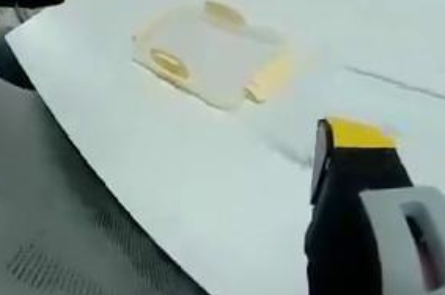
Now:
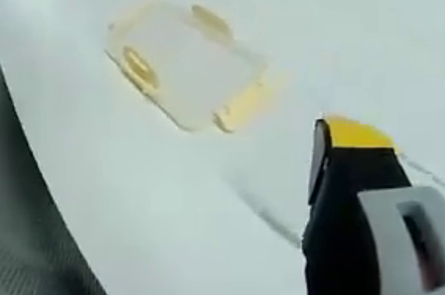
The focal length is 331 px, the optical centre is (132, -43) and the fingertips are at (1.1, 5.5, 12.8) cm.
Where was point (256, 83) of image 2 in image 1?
[277, 58]
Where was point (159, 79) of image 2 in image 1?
[188, 69]
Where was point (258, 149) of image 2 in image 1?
[289, 111]
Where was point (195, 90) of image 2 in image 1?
[223, 73]
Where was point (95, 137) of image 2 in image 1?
[140, 134]
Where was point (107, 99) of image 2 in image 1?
[143, 99]
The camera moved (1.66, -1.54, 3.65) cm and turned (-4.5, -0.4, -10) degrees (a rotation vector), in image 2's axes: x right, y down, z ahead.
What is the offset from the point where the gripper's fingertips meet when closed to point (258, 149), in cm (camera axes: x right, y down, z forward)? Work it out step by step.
In image 1: (289, 111)
Lens distortion: too large to triangulate
Depth by eye: about 22.2 cm
Right of the camera: about 10.2 cm
Down from the camera: about 15.6 cm
From the fingertips = (right, down, depth) - fingertips = (10.2, 15.6, 22.2) - (1.1, 5.5, 12.8) = (9.1, 10.1, 9.4) cm
Would the fingertips close on that exact spot? no
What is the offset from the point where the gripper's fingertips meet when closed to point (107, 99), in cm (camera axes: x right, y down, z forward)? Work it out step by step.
In image 1: (143, 99)
Lens distortion: large, but it mostly cancels out here
Corrected for the turn = (143, 99) rotated by (4.5, 0.4, 10) degrees = (123, 69)
Parallax in y = 69 - 99 = -30 px
Pixels from centre = 69 - (-43) = 112 px
Depth = (focal length * move down - pixels from centre * move ahead) / parallax = (331 * (-1.54) - 112 * 3.65) / (-30) = (-509.74 - 408.8) / (-30) = -918.54 / (-30) = 30.6 cm
Right of the camera: about -2.5 cm
Down from the camera: about 14.0 cm
From the fingertips = (right, down, depth) - fingertips = (-2.5, 14.0, 30.6) - (1.1, 5.5, 12.8) = (-3.6, 8.5, 17.8) cm
Would the fingertips close on that exact spot? no
